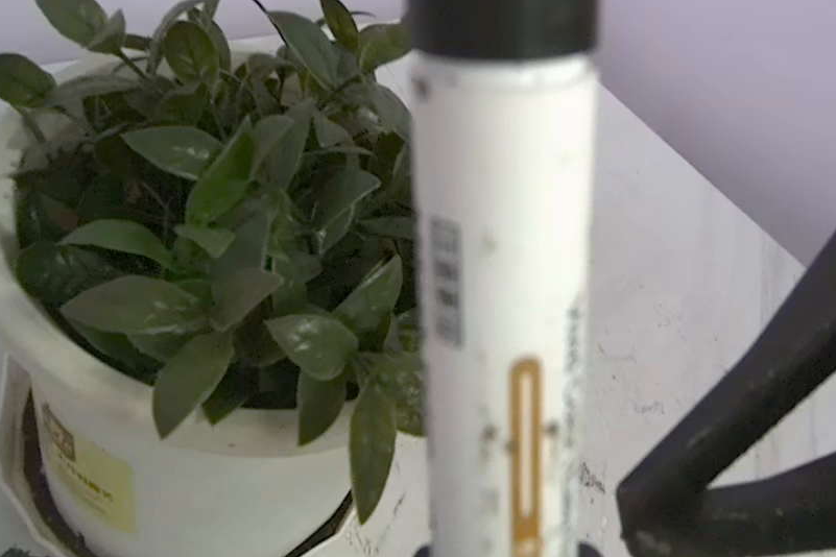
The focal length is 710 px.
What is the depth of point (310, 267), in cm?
20.5
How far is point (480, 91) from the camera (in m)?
0.042
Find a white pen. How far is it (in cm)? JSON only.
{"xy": [510, 453], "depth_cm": 5.0}
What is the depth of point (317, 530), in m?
0.301
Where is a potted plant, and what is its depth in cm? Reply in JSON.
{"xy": [190, 227], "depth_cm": 16.7}
